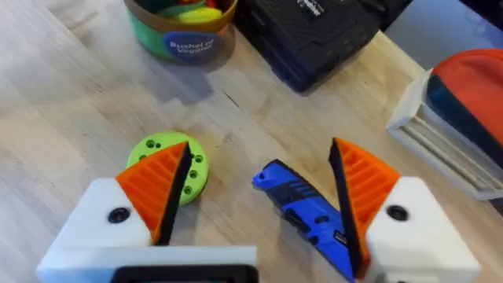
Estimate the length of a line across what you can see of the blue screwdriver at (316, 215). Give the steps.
Physical size ≈ 4.9 cm
Endpoints: (300, 233), (329, 203)
Apparent size = √((329 - 300)² + (233 - 203)²) = 42 px
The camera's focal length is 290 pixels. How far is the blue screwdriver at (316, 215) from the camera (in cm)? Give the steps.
Distance = focal length × physical size / apparent size = 290 × 4.9 / 42 = 33.8 cm
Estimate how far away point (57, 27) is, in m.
0.37
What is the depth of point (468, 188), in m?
0.44
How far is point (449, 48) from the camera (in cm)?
119.7
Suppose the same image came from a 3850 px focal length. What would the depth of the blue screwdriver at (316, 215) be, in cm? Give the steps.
Distance = focal length × physical size / apparent size = 3850 × 4.9 / 42 = 449.2 cm
